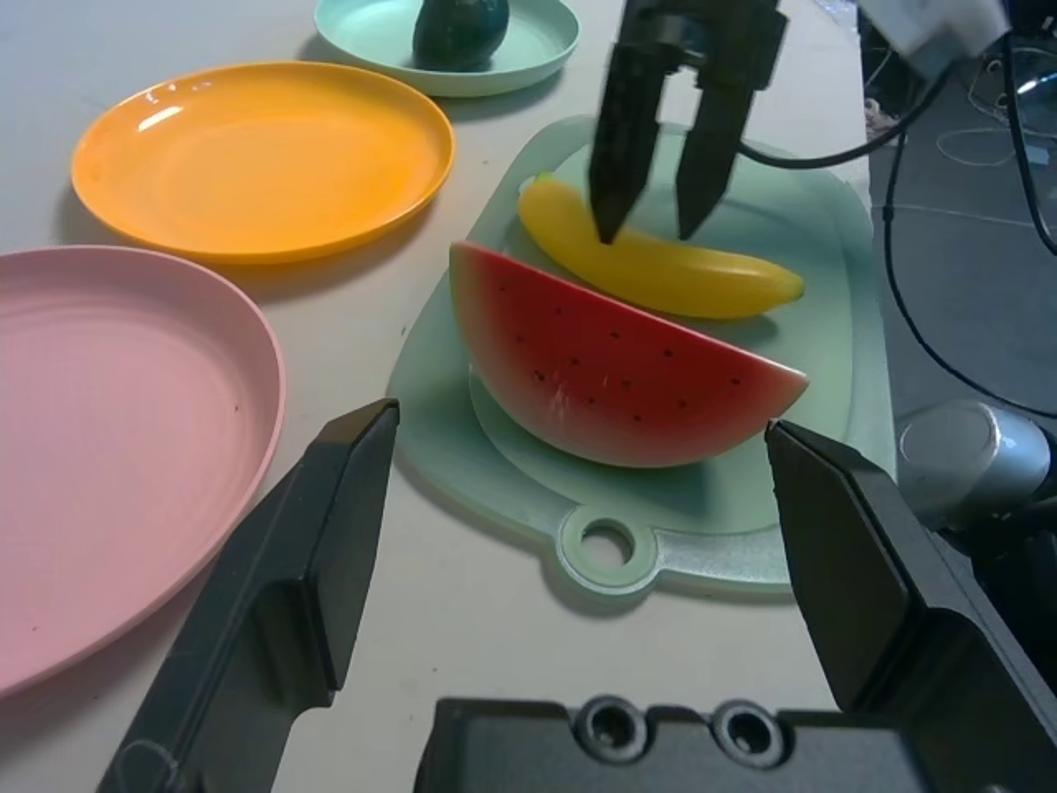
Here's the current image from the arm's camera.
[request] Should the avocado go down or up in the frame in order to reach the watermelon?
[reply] Down
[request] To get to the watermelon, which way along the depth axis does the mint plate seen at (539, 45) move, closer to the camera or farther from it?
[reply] Closer
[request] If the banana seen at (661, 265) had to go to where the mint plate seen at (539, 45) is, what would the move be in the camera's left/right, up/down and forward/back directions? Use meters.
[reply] Left by 0.048 metres; up by 0.200 metres; forward by 0.195 metres
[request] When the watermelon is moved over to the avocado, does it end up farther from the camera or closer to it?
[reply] Farther
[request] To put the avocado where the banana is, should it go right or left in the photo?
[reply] Right
